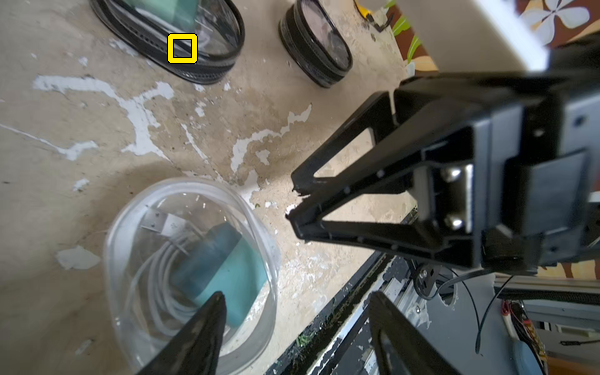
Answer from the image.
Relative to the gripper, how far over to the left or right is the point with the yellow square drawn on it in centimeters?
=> 8.1 left
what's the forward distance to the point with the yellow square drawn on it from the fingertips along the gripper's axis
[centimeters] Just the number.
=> 10.8
